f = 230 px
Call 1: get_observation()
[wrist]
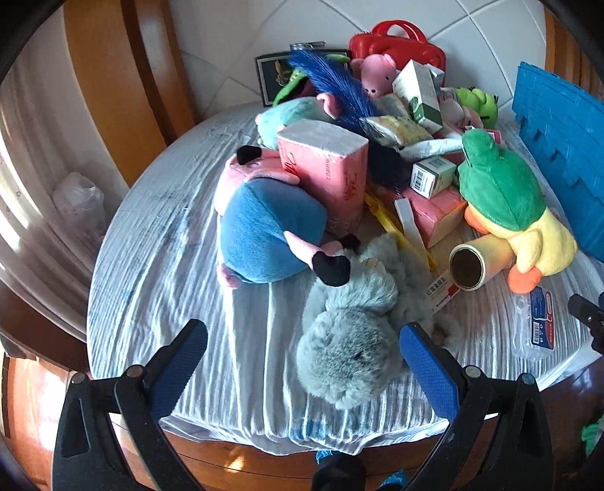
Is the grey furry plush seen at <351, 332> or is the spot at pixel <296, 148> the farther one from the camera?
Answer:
spot at pixel <296, 148>
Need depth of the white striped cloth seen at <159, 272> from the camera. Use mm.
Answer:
265
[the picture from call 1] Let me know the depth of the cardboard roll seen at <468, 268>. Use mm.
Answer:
188
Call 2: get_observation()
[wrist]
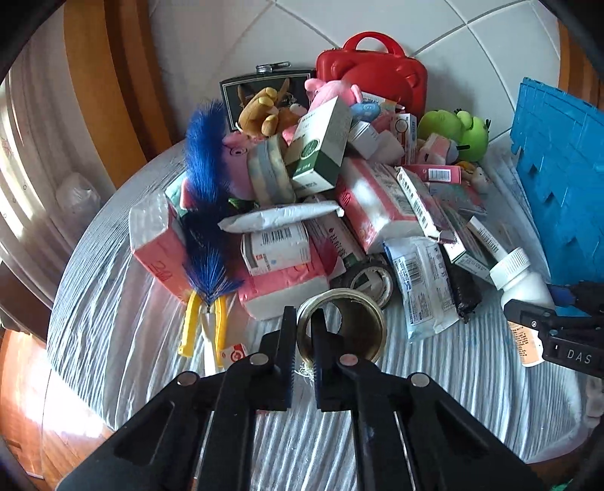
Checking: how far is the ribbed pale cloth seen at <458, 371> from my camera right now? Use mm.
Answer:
178
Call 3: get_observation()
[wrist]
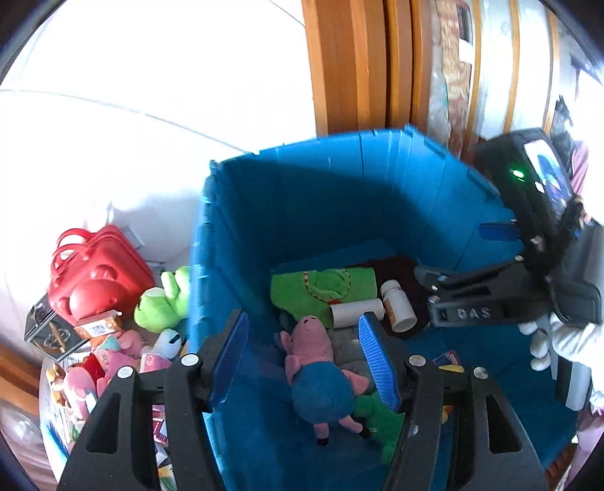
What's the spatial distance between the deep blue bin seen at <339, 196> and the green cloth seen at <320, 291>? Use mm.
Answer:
198
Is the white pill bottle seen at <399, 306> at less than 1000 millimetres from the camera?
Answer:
Yes.
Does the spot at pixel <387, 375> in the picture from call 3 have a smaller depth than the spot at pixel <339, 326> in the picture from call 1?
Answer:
Yes.
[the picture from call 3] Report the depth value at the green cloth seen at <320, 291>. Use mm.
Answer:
423
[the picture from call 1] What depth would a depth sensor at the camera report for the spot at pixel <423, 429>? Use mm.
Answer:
149
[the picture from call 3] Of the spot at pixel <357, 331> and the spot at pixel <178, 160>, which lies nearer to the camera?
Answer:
spot at pixel <357, 331>
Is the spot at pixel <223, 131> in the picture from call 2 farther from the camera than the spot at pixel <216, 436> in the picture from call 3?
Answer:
Yes.
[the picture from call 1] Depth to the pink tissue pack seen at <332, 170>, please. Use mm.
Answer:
193
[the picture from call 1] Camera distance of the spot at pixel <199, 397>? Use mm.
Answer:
172
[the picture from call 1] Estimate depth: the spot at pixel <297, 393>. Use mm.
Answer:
171
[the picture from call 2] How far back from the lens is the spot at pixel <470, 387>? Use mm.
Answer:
164
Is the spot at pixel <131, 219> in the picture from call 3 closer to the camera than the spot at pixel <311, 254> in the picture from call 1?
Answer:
No.
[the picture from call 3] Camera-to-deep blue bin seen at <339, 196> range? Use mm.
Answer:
466
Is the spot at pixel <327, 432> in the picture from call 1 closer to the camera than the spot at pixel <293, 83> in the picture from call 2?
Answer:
Yes.
